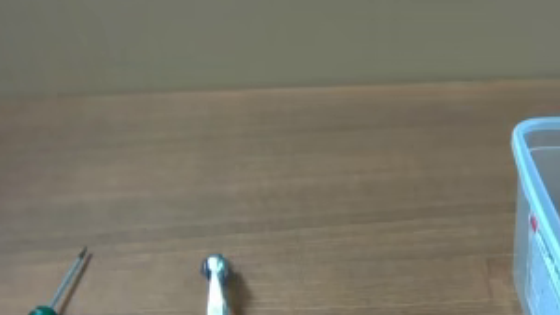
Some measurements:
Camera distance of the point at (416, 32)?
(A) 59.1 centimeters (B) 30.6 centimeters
A
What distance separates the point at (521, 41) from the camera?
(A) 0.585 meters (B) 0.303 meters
A
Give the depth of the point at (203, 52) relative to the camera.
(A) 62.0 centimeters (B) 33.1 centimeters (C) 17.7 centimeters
A
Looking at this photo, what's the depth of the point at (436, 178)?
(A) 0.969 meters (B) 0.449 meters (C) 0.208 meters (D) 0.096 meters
B
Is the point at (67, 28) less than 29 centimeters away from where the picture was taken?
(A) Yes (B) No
B
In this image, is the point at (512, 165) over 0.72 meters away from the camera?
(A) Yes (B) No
B
